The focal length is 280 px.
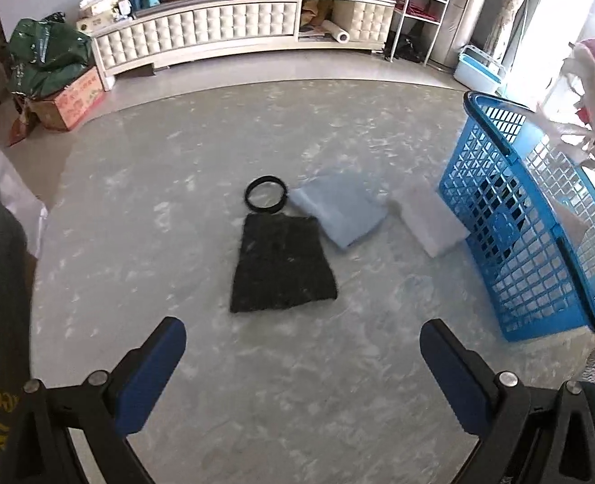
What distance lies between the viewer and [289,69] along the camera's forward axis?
4.028ft

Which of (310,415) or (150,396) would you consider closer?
(150,396)

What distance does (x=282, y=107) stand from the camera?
36.5 cm

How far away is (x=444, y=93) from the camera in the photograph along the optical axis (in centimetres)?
45.4

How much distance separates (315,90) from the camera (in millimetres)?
397

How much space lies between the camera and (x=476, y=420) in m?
0.06

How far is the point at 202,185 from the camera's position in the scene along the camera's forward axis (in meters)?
0.29

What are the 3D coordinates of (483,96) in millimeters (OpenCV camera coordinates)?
(194, -151, 211)

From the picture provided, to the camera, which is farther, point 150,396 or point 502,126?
point 502,126

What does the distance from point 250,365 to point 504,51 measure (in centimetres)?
234.4

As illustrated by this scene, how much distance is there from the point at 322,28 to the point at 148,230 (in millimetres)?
1702

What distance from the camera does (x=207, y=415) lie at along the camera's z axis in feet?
0.59

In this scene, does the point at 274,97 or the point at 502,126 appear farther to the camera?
the point at 274,97

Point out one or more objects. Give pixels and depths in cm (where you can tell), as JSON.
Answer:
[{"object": "marble desk", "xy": [296, 386], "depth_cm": 19.8}, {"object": "black cloth", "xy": [279, 264], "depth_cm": 23.7}, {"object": "black ring", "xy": [265, 193]}, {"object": "light blue cloth", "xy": [339, 208], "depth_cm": 27.4}]

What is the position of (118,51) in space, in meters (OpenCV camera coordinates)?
(-0.927, -0.973, 0.946)

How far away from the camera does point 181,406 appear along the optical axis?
180mm

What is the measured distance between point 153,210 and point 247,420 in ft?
0.73

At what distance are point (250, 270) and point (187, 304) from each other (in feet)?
0.21
